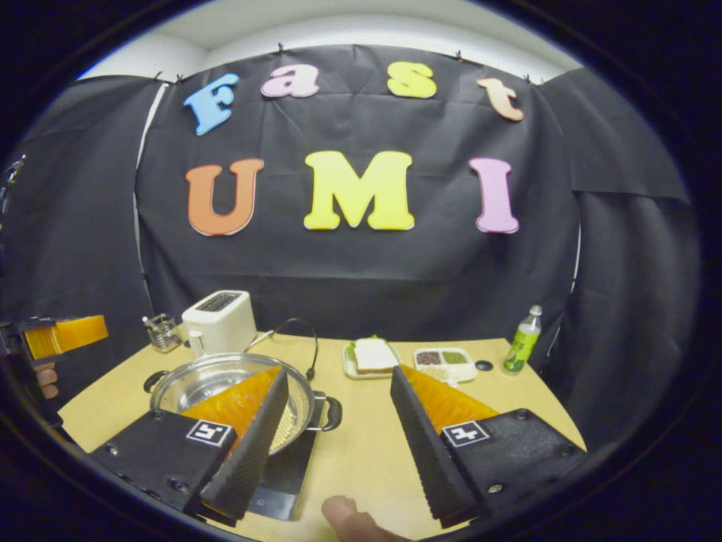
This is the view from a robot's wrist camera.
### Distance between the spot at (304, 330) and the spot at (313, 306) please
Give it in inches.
4.3

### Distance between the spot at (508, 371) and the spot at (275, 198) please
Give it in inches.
35.9

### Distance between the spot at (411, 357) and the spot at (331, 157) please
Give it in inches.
29.7

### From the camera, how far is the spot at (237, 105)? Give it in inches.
25.4

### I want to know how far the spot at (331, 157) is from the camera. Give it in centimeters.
74.8

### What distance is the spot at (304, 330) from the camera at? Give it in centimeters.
82.6

